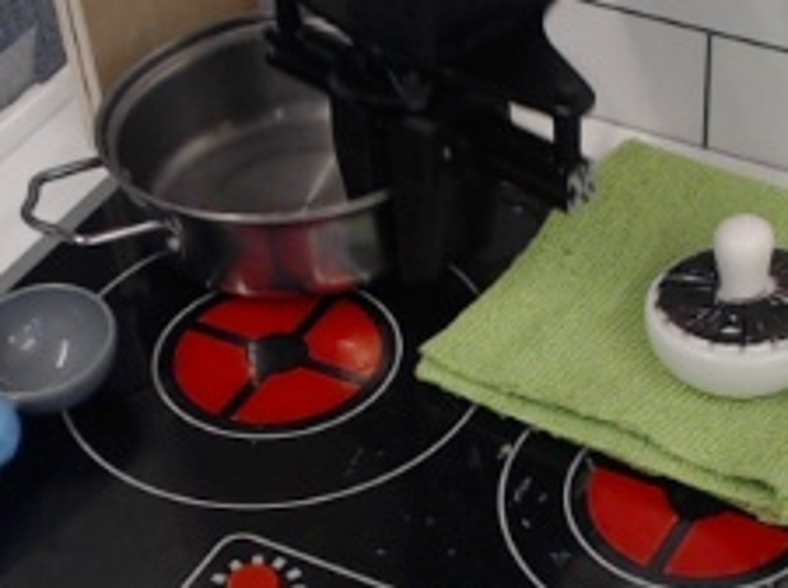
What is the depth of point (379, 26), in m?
0.49
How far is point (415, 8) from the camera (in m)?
0.48
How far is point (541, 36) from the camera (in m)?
0.49
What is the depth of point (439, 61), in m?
0.48
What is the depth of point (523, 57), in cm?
48.4
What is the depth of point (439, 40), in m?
0.48
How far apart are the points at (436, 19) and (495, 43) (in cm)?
1.7
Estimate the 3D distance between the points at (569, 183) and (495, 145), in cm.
2.2
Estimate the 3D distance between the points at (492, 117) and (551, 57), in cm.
2.3
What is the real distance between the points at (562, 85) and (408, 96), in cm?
4.9
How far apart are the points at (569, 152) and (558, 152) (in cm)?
0.3
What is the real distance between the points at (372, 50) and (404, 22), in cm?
1.3
